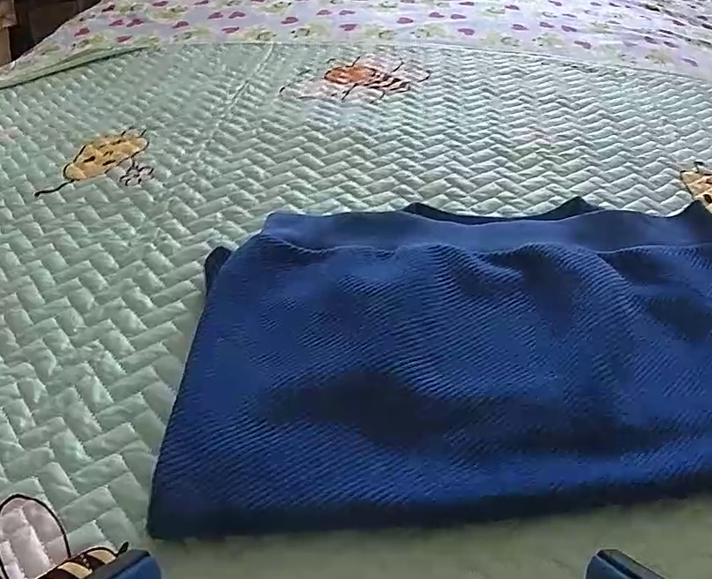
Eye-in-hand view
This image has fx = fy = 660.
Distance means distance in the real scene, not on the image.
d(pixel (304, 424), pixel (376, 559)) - 3.0 in
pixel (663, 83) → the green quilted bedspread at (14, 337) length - 33.1 in
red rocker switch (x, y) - not in this picture
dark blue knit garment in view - true
